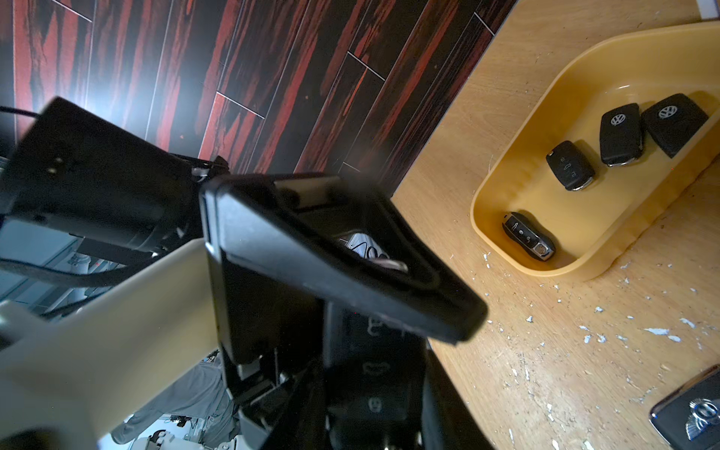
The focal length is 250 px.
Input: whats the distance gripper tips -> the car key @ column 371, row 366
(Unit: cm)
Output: 2.0 cm
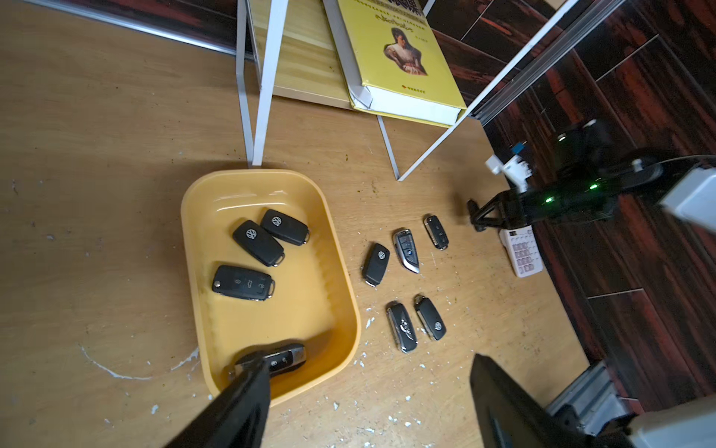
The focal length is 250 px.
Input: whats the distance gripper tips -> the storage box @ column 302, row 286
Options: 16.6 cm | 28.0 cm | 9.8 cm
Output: 28.0 cm
